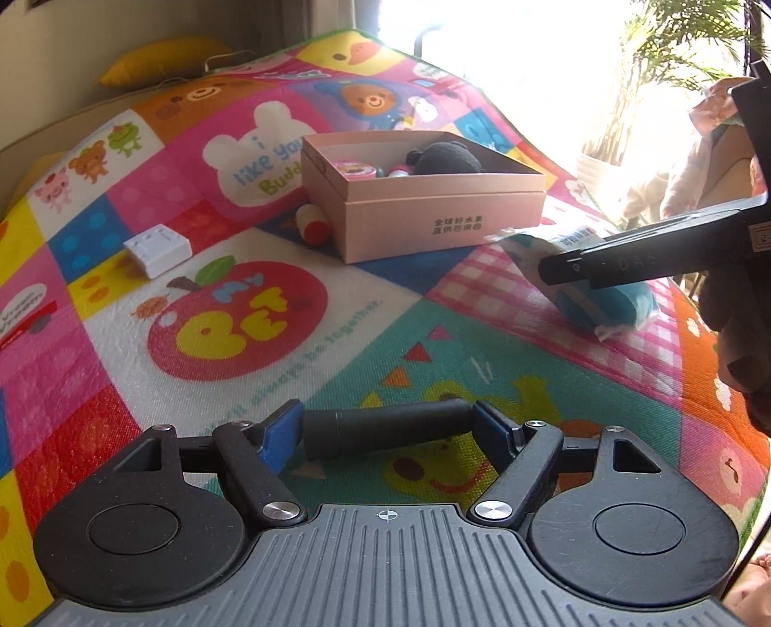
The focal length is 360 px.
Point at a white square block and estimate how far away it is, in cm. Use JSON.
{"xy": [157, 249], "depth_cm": 27.3}
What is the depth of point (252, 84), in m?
0.431
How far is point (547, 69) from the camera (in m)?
1.623
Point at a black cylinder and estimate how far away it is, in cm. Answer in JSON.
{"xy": [386, 429], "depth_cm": 13.6}
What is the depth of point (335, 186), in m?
0.271
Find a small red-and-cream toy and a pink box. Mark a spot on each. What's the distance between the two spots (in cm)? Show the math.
Small red-and-cream toy: pixel (313, 224), depth ≈ 29.6 cm
Pink box: pixel (434, 222), depth ≈ 28.5 cm
Difference across the image ≈ 10.0 cm
Depth difference = 29.6 − 28.5 = 1.1 cm
Total distance = √(difference across the image² + depth difference²) = √(10.0² + 1.1²) = 10.1 cm
